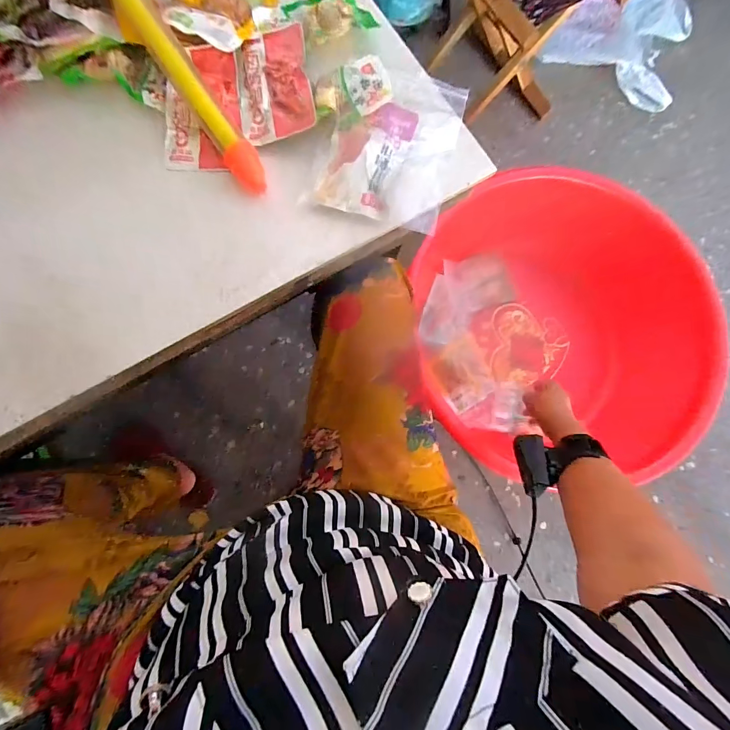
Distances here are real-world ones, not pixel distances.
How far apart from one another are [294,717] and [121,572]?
0.303 m

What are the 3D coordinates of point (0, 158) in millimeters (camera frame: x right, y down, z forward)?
(-357, -202, 355)

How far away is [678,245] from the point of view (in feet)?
2.266

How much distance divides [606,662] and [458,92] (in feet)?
1.664

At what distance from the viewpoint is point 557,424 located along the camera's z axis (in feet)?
1.611

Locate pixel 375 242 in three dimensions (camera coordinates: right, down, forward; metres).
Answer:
(0.011, -0.129, 0.381)

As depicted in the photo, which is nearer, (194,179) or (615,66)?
(194,179)

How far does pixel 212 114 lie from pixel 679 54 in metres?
1.476

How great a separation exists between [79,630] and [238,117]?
0.521 metres

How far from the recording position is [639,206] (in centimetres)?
72.2

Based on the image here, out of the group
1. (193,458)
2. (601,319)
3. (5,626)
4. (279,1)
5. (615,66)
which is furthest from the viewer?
(615,66)

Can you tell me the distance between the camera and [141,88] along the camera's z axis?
1.218ft

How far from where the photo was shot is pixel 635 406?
2.653 ft

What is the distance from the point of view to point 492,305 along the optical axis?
870mm

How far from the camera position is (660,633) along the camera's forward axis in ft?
0.524

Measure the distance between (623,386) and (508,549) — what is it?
450 millimetres

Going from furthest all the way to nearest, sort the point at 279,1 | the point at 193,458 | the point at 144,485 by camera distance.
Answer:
the point at 193,458, the point at 144,485, the point at 279,1

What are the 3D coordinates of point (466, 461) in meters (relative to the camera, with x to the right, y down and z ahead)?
(0.224, 0.214, 0.802)

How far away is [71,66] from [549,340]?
926mm

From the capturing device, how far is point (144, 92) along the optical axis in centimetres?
37.2

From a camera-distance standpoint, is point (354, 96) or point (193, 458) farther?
point (193, 458)

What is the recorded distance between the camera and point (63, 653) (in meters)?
0.317

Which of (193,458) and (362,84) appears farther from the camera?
(193,458)
